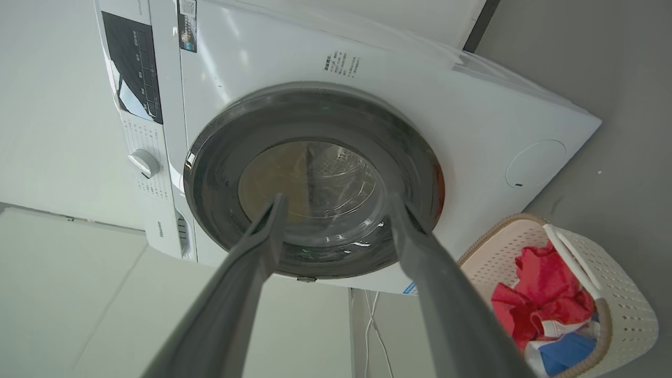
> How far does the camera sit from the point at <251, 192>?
Approximately 0.531 m
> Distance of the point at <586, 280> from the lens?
Approximately 0.303 m
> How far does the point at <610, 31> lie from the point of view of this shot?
Approximately 0.461 m
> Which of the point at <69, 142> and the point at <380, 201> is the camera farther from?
The point at <69, 142>
